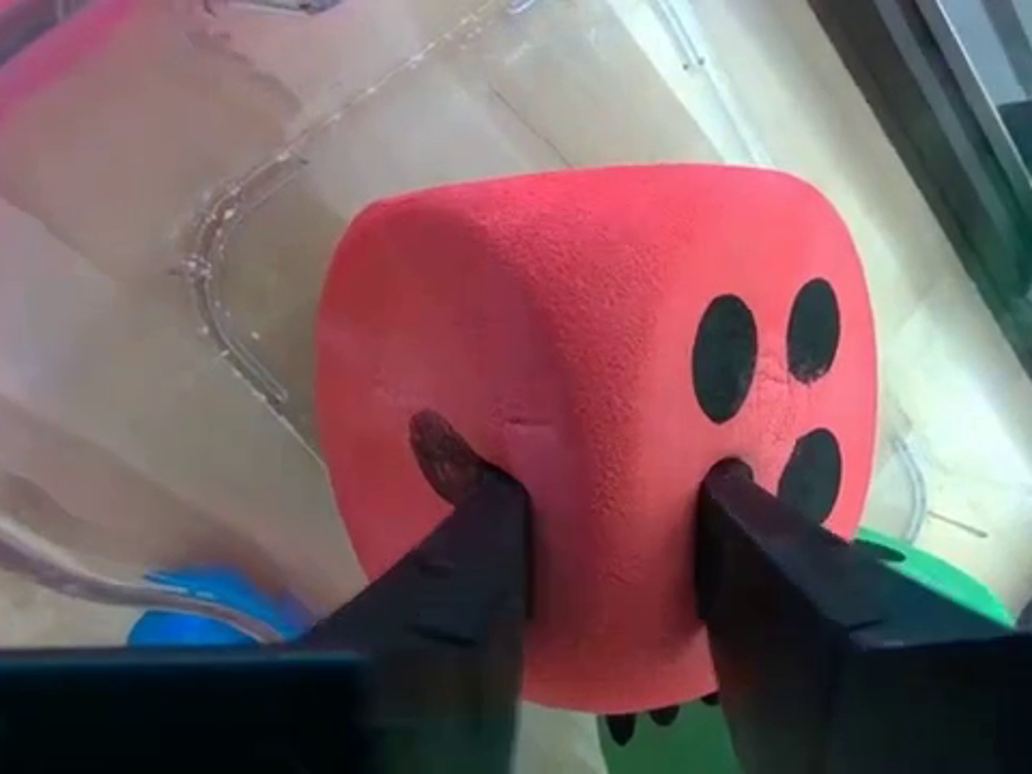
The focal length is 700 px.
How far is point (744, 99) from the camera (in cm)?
20.1
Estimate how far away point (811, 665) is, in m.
0.07
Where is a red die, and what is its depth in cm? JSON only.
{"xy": [607, 319], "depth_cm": 8.7}
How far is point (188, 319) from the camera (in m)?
0.15
